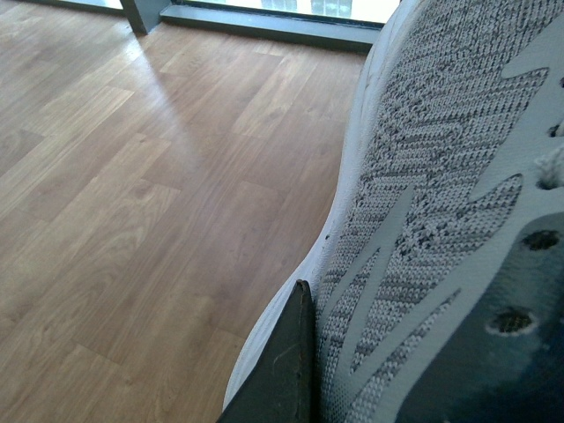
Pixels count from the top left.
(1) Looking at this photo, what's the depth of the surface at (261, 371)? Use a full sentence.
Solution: The surface at (261, 371) sits 2.6 inches from the camera.
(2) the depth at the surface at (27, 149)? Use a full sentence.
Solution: The z-distance from the camera to the surface at (27, 149) is 36.2 inches.
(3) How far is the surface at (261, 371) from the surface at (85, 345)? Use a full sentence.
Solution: The distance from the surface at (261, 371) to the surface at (85, 345) is 25.1 inches.
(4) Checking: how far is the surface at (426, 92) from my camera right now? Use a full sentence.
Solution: Looking through the camera, the surface at (426, 92) is about 4.0 inches away.
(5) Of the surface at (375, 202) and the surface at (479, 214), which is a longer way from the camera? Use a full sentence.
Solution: Of the surface at (375, 202) and the surface at (479, 214), the one sitting further away is the surface at (375, 202).
